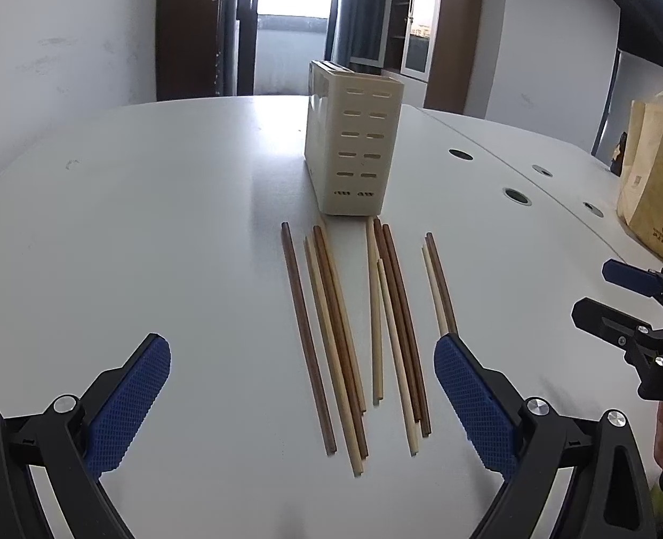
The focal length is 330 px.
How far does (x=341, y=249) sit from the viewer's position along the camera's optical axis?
316 millimetres

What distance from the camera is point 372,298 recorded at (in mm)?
267

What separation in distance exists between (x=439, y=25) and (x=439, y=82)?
17.10 inches

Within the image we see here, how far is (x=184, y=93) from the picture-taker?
180.1 centimetres

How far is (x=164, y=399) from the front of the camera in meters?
0.170

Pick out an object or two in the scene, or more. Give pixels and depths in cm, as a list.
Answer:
- cream slotted utensil holder (352, 146): 31.2 cm
- white table (136, 226): 29.8 cm

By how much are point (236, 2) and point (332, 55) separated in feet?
3.467

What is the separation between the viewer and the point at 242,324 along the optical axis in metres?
0.229

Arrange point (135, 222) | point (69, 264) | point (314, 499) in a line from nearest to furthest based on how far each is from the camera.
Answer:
1. point (314, 499)
2. point (69, 264)
3. point (135, 222)

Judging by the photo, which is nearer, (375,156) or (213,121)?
(375,156)

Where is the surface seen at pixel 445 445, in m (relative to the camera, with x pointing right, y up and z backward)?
(0.073, -0.110, -0.174)

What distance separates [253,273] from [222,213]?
0.104 m

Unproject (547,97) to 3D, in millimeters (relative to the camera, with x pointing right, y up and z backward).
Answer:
(1770, 1309, -1915)

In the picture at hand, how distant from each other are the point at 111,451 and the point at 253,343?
6.21 inches

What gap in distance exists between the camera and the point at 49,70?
1.674 feet

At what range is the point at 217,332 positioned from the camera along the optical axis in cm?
21.9

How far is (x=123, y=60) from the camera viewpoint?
1051 millimetres
